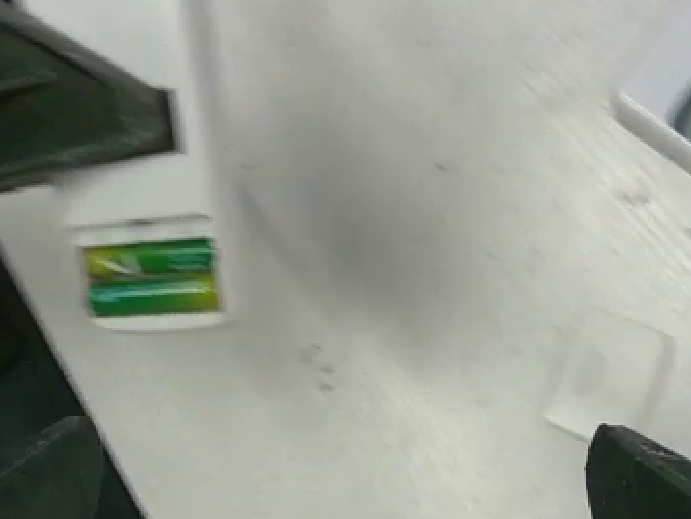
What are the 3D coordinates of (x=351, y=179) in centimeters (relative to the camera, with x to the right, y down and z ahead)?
(0.3, -3.5, 37.0)

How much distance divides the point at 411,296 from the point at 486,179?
0.058 m

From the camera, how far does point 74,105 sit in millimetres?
224

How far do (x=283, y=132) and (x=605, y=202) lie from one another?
0.153 metres

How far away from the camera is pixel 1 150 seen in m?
0.232

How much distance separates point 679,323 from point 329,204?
0.158 meters

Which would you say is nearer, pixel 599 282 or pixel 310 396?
pixel 599 282

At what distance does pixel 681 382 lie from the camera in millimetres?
297

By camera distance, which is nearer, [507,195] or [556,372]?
[556,372]

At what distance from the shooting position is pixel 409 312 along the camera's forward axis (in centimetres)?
34.6

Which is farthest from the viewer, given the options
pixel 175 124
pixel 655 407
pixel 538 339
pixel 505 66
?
pixel 505 66

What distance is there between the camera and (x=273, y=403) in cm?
36.4

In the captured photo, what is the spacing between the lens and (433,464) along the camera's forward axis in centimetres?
32.9

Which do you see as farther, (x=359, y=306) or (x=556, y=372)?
(x=359, y=306)

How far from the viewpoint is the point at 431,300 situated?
0.343 meters

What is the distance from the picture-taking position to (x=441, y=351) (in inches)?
13.28

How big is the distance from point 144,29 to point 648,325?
20.8 centimetres

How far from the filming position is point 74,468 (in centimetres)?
13.3

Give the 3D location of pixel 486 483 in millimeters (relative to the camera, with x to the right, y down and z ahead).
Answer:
(57, 90, 319)

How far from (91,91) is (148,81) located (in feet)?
0.051

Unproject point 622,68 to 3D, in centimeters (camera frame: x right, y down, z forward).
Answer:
(11.1, -7.6, 33.0)

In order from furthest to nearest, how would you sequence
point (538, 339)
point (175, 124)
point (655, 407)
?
point (538, 339) → point (655, 407) → point (175, 124)

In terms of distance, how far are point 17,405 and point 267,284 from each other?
0.160 metres
